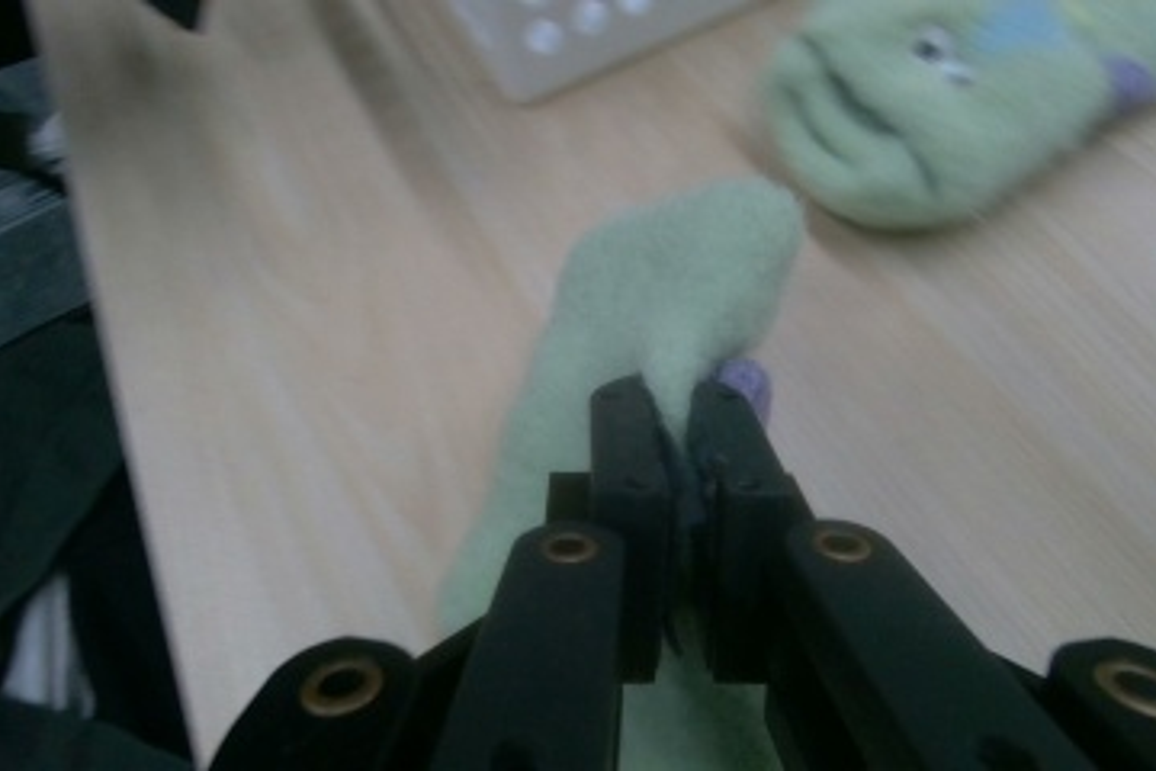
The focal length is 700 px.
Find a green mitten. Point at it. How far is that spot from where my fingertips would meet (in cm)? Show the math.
Where the fingertips would meet: at (651, 426), depth ≈ 11.2 cm
Green mitten: at (936, 94), depth ≈ 16.9 cm
Ahead = object depth - fingertip depth = 16.9 - 11.2 = 5.7 cm
Right of the fingertips ≈ 7.4 cm
Down from the fingertips ≈ -7.7 cm
Total distance = sqrt(ahead^2 + right^2 + down^2) = sqrt(5.7^2 + 7.4^2 + (-7.7)^2) = 12.1 cm
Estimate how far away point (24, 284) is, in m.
1.075
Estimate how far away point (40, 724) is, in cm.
22.4
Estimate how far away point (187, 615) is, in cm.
15.9
